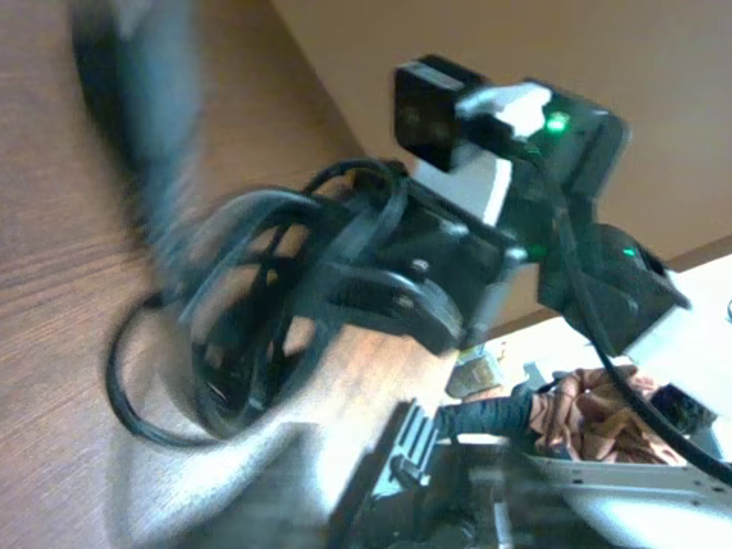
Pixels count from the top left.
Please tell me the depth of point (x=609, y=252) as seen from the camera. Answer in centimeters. 29.2 centimeters or so.
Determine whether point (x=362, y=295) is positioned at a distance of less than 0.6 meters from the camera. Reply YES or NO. YES.
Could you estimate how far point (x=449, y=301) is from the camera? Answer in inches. It's about 9.8 inches away.
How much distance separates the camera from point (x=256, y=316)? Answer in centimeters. The depth is 22.3 centimeters.
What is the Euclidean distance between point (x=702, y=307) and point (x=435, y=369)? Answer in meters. Close to 0.527 meters.
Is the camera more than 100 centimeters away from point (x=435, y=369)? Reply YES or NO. NO.
